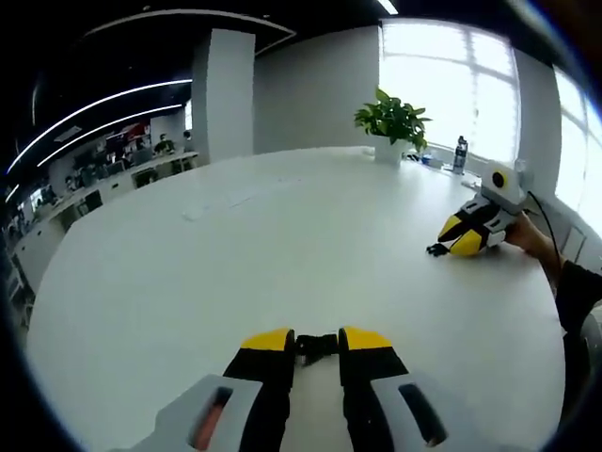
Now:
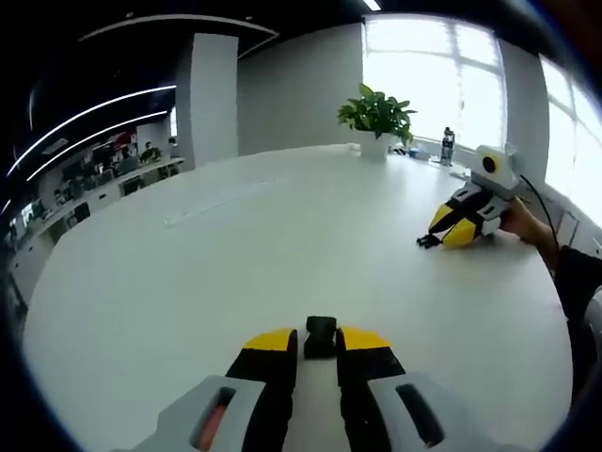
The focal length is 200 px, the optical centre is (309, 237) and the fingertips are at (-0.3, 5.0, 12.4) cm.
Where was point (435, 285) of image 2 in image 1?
[441, 292]
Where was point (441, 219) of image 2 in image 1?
[450, 229]
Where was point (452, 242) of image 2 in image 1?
[459, 252]
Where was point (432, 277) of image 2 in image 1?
[438, 284]
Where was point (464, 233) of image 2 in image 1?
[470, 243]
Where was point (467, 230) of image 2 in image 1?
[474, 241]
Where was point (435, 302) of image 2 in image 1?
[440, 306]
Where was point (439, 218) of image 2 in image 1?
[448, 228]
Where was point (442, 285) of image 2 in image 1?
[448, 293]
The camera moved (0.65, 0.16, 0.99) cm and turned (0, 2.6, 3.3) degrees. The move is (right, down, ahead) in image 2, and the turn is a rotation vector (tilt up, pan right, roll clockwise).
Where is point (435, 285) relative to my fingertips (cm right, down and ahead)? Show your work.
In image 1: (441, 292)
Lens distortion: too large to triangulate
Depth by eye ≈ 15.5 cm
Right of the camera ≈ 11.6 cm
Down from the camera ≈ 4.5 cm
Offset = (right, down, depth) − fingertips = (11.6, 4.5, 15.5) − (-0.3, 5.0, 12.4) = (11.9, -0.5, 3.1) cm
If I closed now, would that point be between the fingertips? no
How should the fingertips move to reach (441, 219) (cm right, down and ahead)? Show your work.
In image 1: (450, 229)
Lens distortion: too large to triangulate
Depth by eye ≈ 20.3 cm
Right of the camera ≈ 15.9 cm
Down from the camera ≈ -2.1 cm
Offset = (right, down, depth) − fingertips = (15.9, -2.1, 20.3) − (-0.3, 5.0, 12.4) = (16.2, -7.1, 7.9) cm
If I closed now, would that point be between the fingertips? no
